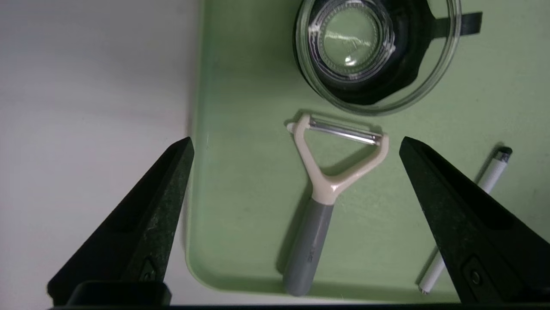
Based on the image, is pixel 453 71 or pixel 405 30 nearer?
pixel 405 30

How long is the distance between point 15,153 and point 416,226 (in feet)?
0.989

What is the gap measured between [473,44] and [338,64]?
9.2 centimetres

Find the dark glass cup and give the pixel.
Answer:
[374, 52]

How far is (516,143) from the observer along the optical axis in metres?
0.206

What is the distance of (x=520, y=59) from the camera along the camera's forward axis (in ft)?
0.609

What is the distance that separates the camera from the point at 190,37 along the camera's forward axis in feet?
0.559

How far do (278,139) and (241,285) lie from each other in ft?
0.422

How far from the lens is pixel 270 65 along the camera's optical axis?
0.584ft

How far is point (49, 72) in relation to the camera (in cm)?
17.2

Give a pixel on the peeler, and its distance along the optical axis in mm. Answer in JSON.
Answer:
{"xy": [326, 189], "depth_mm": 195}

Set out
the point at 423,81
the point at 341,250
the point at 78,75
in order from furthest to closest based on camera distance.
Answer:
the point at 341,250 → the point at 78,75 → the point at 423,81

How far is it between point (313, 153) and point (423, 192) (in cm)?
9.8

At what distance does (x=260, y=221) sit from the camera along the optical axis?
216 millimetres

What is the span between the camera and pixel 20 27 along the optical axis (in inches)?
6.41

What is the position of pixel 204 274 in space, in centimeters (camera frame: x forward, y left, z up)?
(22.7, 5.6, -10.0)

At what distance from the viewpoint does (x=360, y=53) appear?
17.6 cm

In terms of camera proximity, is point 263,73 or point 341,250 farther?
point 341,250

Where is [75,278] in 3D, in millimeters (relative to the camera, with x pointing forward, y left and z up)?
(62, 45, -28)
